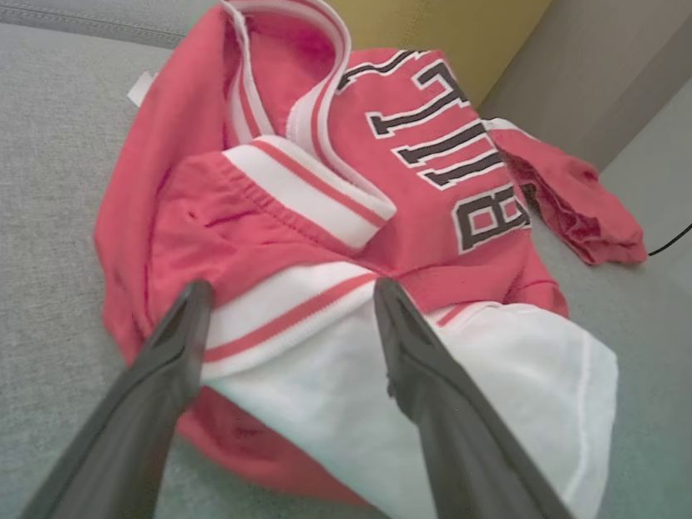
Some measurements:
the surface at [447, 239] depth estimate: 170 mm
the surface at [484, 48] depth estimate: 719 mm
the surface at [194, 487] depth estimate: 110 mm
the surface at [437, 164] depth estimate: 180 mm
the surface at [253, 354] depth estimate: 102 mm
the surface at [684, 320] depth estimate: 404 mm
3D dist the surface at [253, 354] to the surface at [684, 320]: 452 mm
